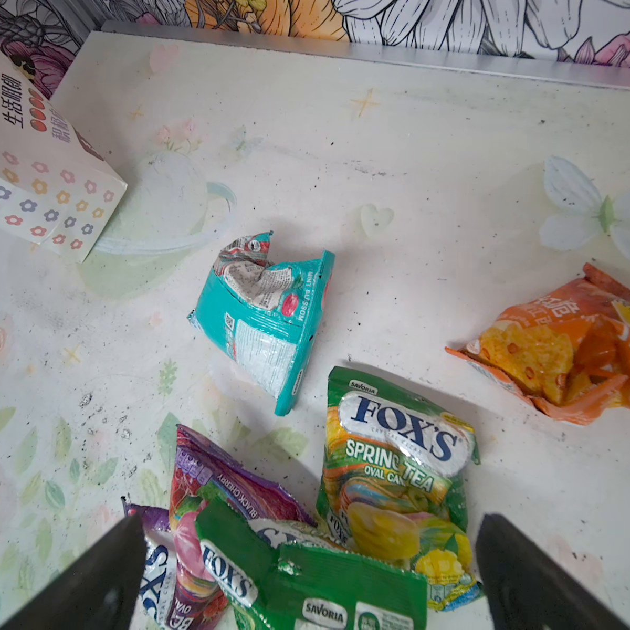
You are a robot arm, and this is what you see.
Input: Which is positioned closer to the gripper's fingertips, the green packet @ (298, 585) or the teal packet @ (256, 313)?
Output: The green packet
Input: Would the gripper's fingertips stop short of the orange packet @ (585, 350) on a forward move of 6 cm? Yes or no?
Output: Yes
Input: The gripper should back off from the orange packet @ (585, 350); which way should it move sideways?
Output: Left
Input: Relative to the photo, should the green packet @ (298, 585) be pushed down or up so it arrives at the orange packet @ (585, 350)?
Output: Up
